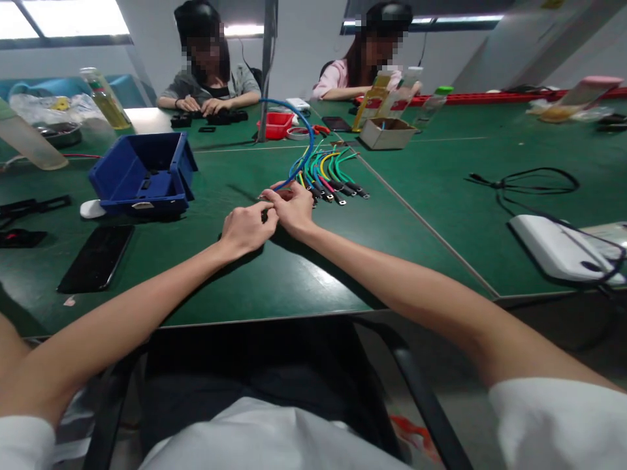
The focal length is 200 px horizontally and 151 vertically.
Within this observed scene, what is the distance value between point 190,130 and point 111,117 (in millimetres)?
313

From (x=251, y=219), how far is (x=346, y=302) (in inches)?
7.92

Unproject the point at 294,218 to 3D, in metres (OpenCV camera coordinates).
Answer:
(-0.031, -0.036, 0.328)

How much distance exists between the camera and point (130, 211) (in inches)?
13.26

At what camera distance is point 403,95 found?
0.67 m

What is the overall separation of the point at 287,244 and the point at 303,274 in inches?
2.78

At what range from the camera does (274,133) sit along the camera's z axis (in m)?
0.63

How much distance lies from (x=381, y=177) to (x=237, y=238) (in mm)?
441

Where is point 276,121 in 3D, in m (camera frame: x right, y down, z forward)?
(-0.134, -0.556, 0.709)

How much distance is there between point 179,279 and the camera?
0.732 ft

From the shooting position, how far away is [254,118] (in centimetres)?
75.1

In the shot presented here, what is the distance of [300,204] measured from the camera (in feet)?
1.11

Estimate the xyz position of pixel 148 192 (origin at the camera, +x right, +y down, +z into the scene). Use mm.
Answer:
(-387, -133, 392)

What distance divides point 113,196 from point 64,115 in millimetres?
750

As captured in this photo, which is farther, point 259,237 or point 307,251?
point 307,251

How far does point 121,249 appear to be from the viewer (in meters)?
0.28

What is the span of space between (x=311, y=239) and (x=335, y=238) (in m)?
0.04

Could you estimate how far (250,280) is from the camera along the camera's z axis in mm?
296

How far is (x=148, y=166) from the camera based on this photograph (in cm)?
41.6
